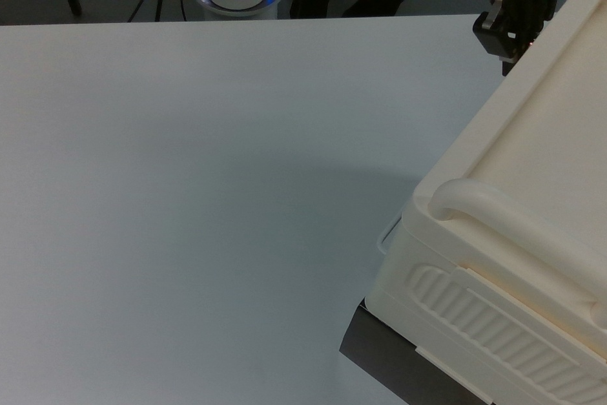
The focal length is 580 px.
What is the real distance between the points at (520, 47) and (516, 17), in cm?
3.6
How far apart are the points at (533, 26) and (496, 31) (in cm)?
8.2
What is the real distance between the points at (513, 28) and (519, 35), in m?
0.009
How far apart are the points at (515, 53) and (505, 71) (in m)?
0.025
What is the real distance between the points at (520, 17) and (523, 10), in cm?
0.7
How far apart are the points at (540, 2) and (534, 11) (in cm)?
1.3
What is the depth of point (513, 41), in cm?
59.5
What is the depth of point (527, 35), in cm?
61.6
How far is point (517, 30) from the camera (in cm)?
58.1
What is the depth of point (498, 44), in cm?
57.0
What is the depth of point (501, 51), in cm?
58.2
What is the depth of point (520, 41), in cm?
59.2
